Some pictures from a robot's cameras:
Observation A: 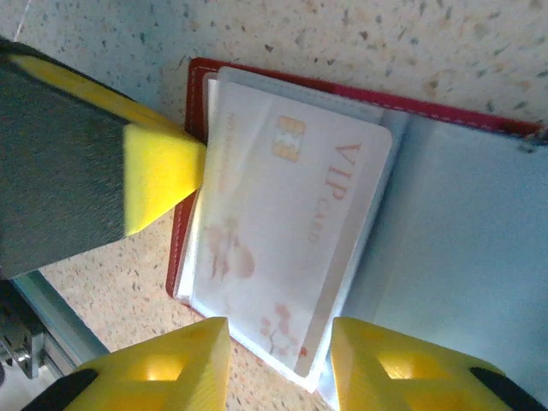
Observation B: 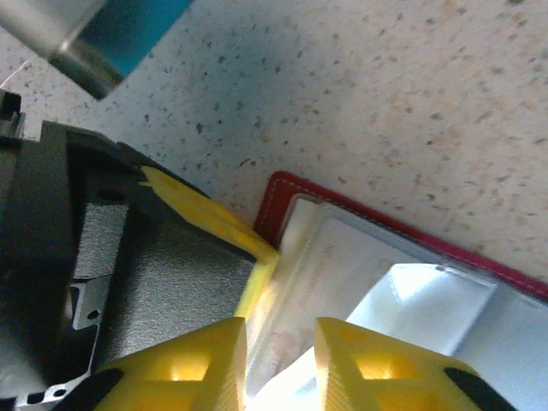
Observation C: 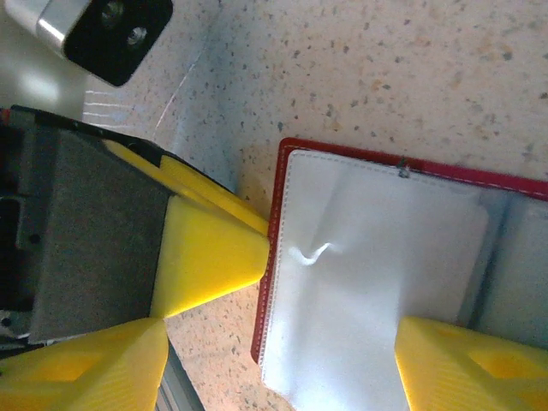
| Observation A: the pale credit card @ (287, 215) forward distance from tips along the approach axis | 0.020 m |
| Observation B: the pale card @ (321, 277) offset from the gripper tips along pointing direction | 0.039 m |
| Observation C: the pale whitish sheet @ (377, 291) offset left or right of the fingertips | 0.033 m right |
